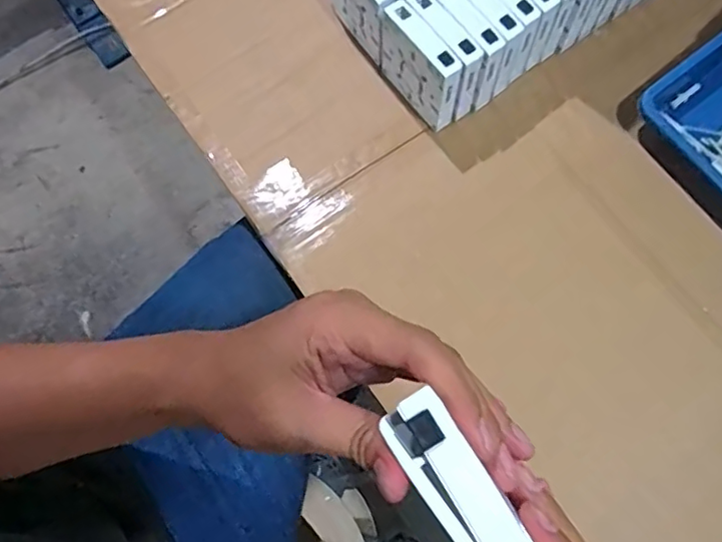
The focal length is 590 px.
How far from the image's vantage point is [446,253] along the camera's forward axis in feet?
1.736

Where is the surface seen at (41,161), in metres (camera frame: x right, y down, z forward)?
(-0.757, -0.259, 1.415)

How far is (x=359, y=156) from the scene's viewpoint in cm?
55.7

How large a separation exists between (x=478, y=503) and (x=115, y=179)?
1379 millimetres

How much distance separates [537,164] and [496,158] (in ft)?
0.126

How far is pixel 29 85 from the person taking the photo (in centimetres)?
146.0

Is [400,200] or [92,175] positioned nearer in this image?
[400,200]

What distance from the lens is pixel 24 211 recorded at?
1.358 m

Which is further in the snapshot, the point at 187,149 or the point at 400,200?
the point at 187,149

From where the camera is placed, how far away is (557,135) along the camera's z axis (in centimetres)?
55.2

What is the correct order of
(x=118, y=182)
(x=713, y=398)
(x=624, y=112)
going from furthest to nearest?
(x=118, y=182) → (x=624, y=112) → (x=713, y=398)

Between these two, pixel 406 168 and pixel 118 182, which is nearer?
pixel 406 168

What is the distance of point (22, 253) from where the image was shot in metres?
1.352

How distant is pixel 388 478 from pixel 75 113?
147.6cm

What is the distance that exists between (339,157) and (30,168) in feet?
3.779

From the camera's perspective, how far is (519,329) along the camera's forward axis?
0.498 m

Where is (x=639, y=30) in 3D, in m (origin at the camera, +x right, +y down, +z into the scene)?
(0.276, -0.237, 0.579)

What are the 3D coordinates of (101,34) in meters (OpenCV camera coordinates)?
(-0.641, -0.585, 1.478)

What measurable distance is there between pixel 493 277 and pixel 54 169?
4.085ft

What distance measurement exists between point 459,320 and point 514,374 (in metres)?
0.065

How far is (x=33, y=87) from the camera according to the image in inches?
57.43

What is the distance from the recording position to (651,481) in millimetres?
460

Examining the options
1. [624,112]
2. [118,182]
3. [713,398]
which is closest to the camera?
[713,398]
